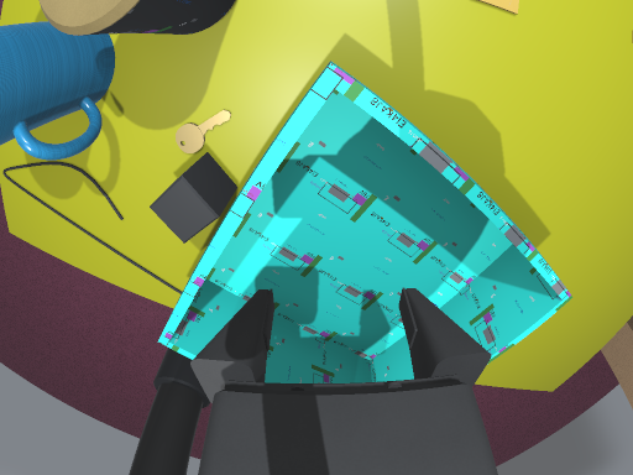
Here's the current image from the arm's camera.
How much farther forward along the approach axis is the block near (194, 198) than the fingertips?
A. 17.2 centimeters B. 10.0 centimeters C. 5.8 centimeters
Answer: C.
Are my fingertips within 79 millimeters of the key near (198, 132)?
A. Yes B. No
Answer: B.
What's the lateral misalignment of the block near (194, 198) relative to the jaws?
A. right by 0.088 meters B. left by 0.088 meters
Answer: B.
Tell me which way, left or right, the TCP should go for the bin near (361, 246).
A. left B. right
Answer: B.
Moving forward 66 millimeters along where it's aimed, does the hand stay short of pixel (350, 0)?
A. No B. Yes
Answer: B.
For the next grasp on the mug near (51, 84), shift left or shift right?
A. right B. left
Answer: B.
